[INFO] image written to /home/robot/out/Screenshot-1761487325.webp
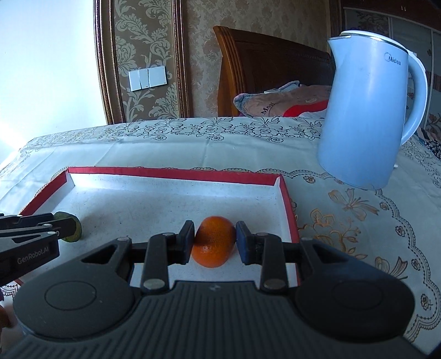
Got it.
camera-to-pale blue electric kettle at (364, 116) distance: 22.4 centimetres.
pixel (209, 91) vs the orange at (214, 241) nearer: The orange at (214, 241).
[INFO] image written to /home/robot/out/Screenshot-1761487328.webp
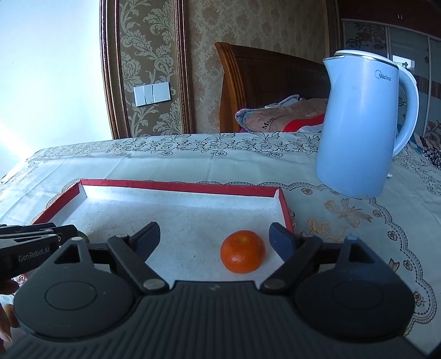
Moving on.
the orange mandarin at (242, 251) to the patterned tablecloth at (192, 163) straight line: 25.6 centimetres.
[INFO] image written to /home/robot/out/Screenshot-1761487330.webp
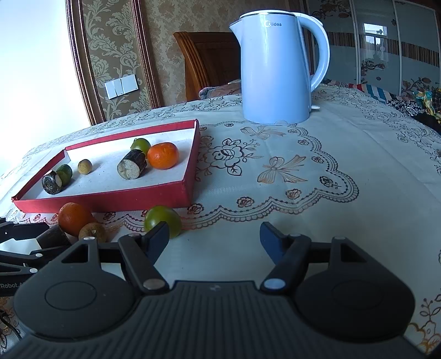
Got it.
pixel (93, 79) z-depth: 78.6 centimetres.
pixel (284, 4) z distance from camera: 181.0 centimetres.
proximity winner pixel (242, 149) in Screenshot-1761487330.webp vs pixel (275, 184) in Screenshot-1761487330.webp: Pixel (275, 184) in Screenshot-1761487330.webp.
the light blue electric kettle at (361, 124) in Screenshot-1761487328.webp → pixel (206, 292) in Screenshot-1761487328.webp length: 31.4 centimetres.
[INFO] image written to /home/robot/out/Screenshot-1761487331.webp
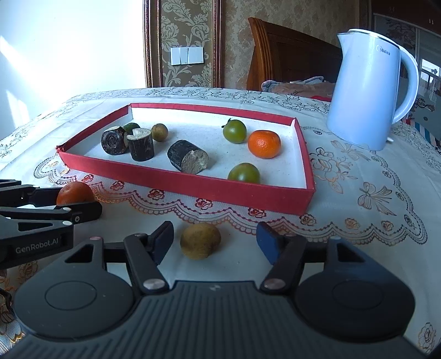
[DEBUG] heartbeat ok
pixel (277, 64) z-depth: 110.1 centimetres.
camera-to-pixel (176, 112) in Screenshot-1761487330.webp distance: 54.1 centimetres.
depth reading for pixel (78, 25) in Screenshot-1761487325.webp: 51.1 centimetres.
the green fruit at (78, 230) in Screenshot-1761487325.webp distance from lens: 18.7 centimetres.
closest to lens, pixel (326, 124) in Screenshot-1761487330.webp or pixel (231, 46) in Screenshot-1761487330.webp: Pixel (326, 124) in Screenshot-1761487330.webp.
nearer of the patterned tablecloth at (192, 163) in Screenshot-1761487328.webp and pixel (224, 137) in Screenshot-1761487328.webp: The patterned tablecloth at (192, 163) in Screenshot-1761487328.webp.
